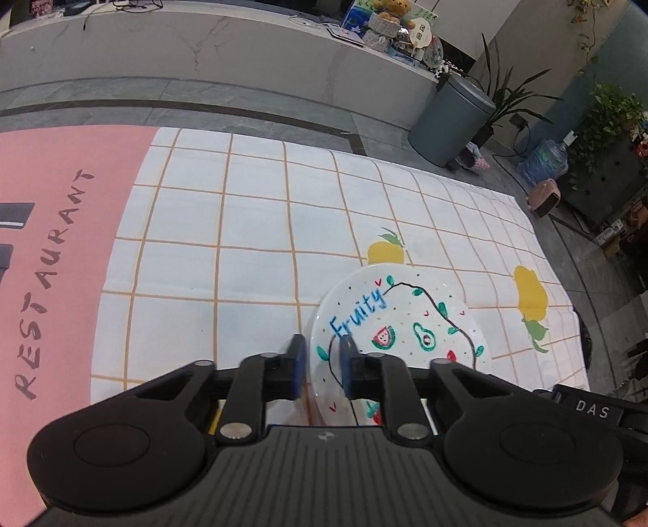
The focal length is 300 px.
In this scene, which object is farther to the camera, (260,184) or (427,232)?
(427,232)

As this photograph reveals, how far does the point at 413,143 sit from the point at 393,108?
187 mm

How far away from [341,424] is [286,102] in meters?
1.21

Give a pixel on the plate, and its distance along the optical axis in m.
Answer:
(404, 324), 0.200 m

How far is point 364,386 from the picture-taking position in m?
0.10

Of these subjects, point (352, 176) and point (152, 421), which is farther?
point (352, 176)

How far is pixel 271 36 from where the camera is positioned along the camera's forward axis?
86.8 centimetres

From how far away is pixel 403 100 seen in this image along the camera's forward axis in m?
1.19

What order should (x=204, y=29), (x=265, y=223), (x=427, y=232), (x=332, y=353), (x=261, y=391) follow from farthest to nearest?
1. (x=204, y=29)
2. (x=427, y=232)
3. (x=265, y=223)
4. (x=332, y=353)
5. (x=261, y=391)

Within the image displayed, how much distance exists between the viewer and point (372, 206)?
261 mm

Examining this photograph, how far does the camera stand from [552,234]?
155.0cm

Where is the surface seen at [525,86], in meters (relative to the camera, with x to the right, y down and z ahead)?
(1.120, -1.026, 1.173)

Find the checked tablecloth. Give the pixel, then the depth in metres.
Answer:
(251, 227), 0.201 metres

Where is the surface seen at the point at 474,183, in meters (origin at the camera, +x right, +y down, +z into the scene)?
(0.742, -0.433, 1.324)

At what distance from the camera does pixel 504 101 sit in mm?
1244

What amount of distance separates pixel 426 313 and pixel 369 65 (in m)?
1.20

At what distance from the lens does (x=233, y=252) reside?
7.32 inches

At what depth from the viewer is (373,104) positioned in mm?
1199

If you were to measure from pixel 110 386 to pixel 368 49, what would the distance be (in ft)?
4.41
